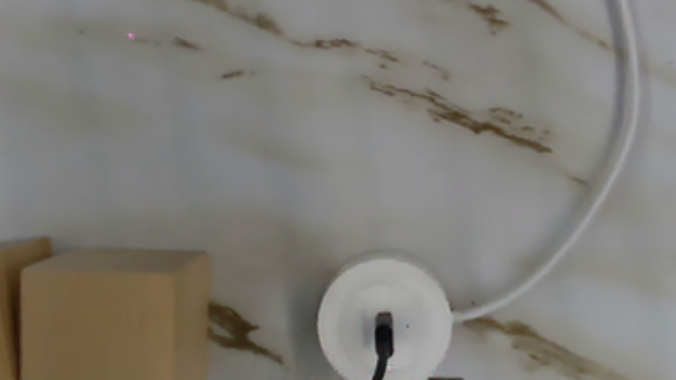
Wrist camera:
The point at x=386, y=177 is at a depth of 0.34 meters.
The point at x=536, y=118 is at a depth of 0.34 meters.
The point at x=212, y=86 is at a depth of 0.34 meters.
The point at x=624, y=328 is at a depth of 0.34 meters.
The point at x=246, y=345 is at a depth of 0.35 meters.
